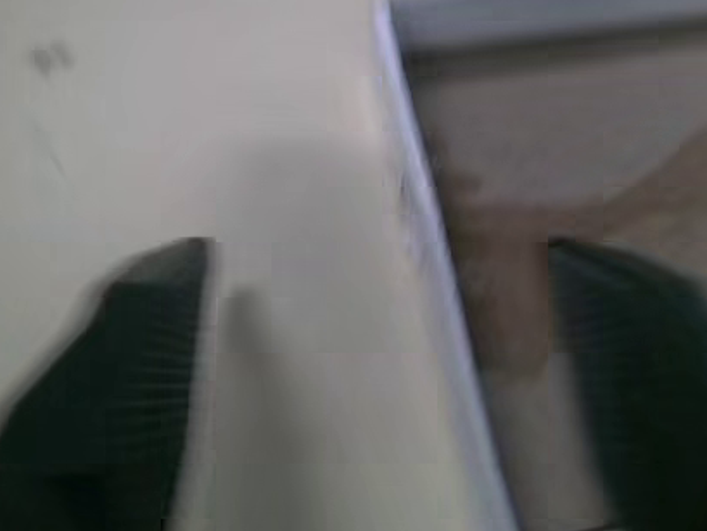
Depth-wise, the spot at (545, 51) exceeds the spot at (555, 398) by 22 millimeters.
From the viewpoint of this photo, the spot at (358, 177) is 128 millimeters away.
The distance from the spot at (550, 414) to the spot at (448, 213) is 37 millimeters.
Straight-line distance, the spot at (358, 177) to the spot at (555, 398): 51 millimeters.
